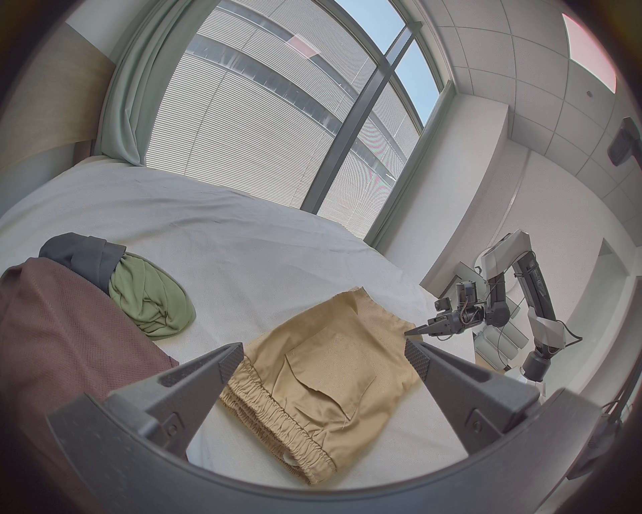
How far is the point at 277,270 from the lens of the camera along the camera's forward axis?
431 millimetres

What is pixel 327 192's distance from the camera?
1.524 meters

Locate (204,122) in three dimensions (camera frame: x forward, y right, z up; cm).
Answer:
(72.4, -67.2, 77.9)

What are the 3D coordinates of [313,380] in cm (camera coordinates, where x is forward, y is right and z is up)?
(19.4, -0.9, -15.8)

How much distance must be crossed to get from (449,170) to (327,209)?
156.7 centimetres

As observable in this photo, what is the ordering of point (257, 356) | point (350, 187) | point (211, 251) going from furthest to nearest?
point (350, 187) > point (211, 251) > point (257, 356)

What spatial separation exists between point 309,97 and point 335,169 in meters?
0.620

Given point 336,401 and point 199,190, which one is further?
point 199,190

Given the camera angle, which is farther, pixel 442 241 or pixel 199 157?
pixel 442 241

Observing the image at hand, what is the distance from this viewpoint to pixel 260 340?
0.576 feet

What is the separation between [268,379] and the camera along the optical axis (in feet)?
0.529

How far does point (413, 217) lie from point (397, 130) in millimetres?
1030

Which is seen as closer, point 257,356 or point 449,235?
point 257,356

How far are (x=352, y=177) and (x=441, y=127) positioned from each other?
5.065ft

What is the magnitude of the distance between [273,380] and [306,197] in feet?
5.053

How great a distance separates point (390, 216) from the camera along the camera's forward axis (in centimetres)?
202.2

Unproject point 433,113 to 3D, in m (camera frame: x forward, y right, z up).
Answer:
(1.527, 1.418, 1.798)

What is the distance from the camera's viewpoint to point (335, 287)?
0.504 m

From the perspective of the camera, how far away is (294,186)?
1407 mm

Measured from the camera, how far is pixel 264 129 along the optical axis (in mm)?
976

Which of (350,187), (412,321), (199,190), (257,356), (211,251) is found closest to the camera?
(257,356)

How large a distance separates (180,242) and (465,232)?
2.871m

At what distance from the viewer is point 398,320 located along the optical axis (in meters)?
0.476
